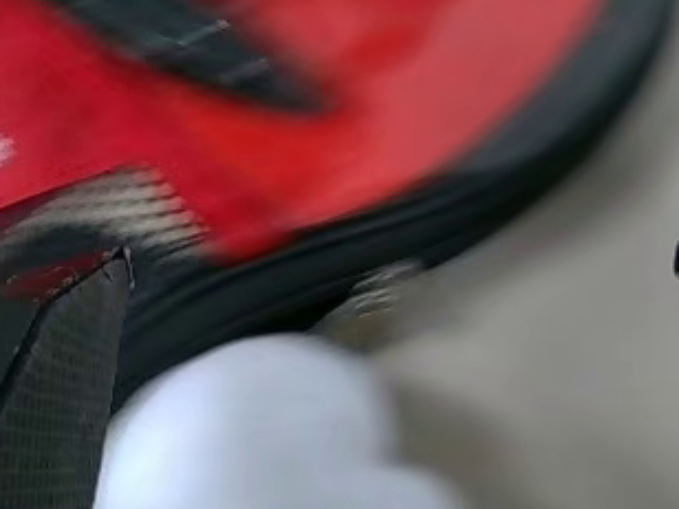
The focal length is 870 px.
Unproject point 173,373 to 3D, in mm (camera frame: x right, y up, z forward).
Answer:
(-33, -23, 172)

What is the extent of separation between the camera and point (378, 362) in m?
0.186

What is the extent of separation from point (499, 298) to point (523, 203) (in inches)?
0.82

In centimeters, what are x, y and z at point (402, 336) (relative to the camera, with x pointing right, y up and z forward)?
(1.3, -1.7, 18.7)

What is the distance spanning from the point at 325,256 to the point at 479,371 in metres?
0.039

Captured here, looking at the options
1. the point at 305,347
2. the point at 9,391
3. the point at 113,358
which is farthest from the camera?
the point at 305,347

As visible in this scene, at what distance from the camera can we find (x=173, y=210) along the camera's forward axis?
18.6cm

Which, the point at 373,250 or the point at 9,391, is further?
the point at 373,250

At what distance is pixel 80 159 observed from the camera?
0.193m

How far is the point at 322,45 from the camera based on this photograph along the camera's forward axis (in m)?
0.202

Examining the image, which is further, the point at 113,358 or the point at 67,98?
the point at 67,98

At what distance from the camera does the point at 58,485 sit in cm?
7.9

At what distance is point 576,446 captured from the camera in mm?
168

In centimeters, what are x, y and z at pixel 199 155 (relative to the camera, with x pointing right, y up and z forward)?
(-3.1, 2.2, 19.1)

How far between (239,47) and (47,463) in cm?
13.7

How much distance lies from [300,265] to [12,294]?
10.4 cm

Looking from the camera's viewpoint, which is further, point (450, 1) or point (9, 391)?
point (450, 1)

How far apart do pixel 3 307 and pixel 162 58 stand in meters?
0.129

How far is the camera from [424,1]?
0.204m

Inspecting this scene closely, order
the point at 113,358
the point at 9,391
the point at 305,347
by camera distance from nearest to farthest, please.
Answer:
the point at 9,391
the point at 113,358
the point at 305,347

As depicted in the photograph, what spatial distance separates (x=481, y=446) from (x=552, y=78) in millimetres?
80

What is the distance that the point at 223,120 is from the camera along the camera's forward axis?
0.195 metres

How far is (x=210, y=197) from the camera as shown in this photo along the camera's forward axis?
18.6 centimetres
